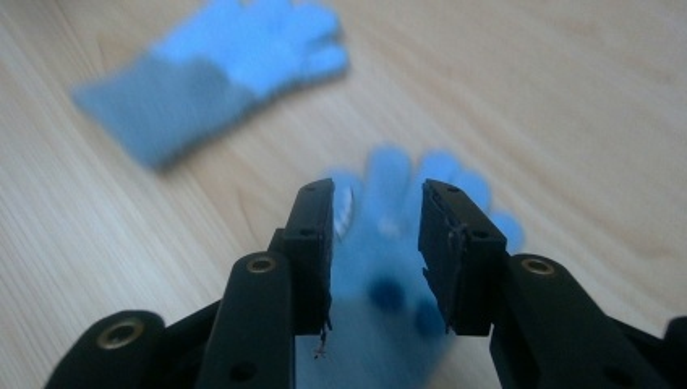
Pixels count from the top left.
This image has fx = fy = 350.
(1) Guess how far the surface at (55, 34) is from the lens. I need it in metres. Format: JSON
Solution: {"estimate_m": 0.195}
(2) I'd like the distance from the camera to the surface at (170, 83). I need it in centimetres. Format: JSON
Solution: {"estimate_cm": 16.7}
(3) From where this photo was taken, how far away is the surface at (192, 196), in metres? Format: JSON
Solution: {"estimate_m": 0.161}
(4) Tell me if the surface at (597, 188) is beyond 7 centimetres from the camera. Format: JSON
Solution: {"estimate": true}
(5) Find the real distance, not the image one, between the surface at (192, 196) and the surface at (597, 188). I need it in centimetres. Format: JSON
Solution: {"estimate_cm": 19.4}
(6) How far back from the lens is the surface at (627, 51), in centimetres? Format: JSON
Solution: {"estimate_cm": 20.8}
